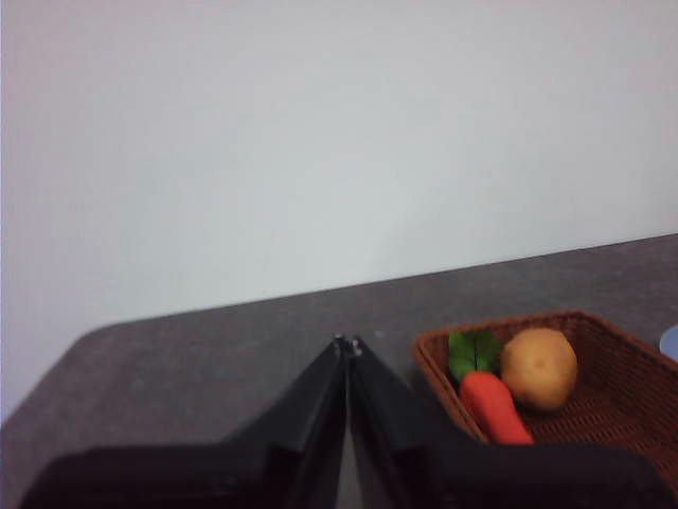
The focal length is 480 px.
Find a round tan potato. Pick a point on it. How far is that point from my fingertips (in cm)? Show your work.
Where the fingertips would meet: at (346, 352), depth ~ 13.3 cm
Round tan potato: at (537, 360), depth ~ 41.2 cm
Forward = object depth - fingertip depth = 41.2 - 13.3 = 27.9 cm
Right of the fingertips ~ 16.3 cm
Down from the fingertips ~ 6.2 cm
Straight-line distance = sqrt(forward**2 + right**2 + down**2) = sqrt(27.9**2 + 16.3**2 + 6.2**2) = 32.9 cm
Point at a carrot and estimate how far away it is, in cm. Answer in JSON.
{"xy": [485, 397], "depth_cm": 39.8}
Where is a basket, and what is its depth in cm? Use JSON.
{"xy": [622, 405], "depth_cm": 41.5}
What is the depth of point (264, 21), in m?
0.662
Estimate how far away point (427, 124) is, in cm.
74.5
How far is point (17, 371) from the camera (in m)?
0.747
